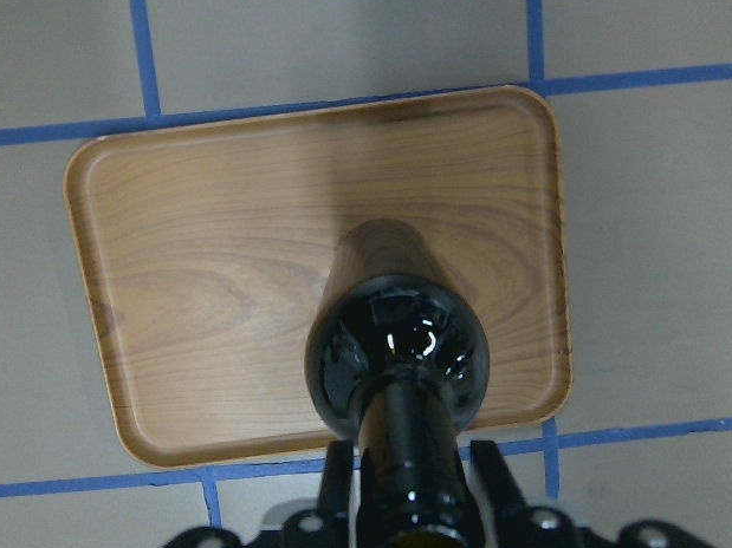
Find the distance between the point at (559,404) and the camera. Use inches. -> 14.5
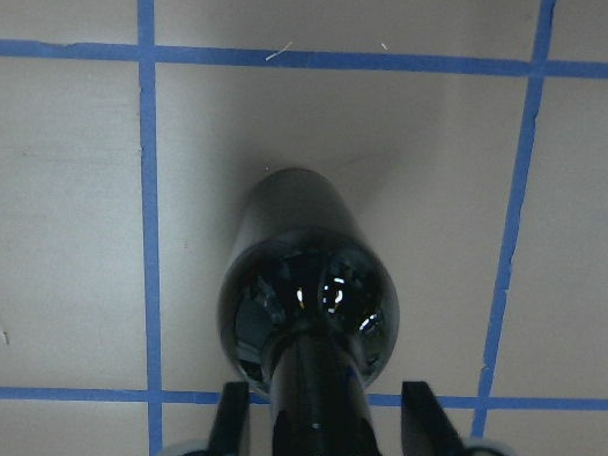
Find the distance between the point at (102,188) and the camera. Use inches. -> 13.4
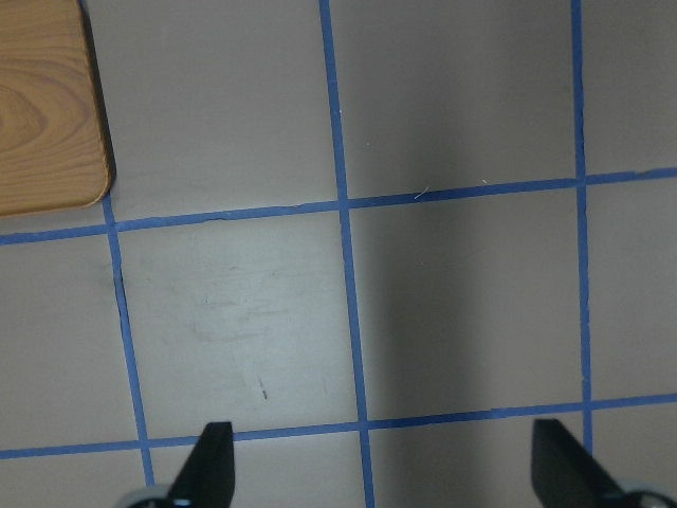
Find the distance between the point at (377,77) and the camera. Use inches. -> 19.0
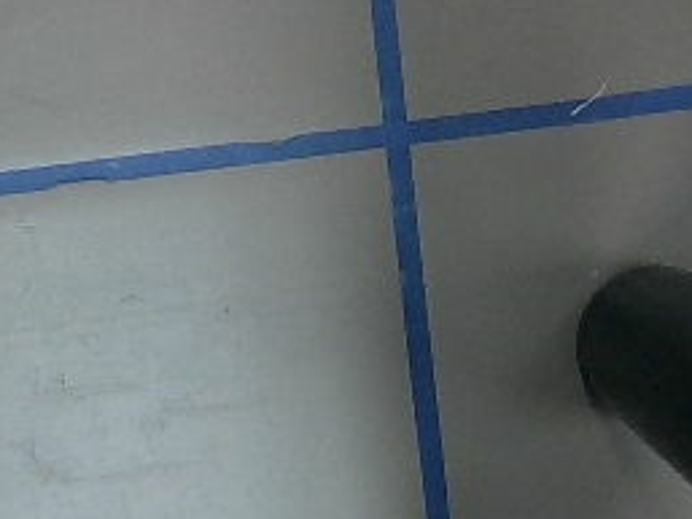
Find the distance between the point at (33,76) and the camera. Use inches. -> 19.9
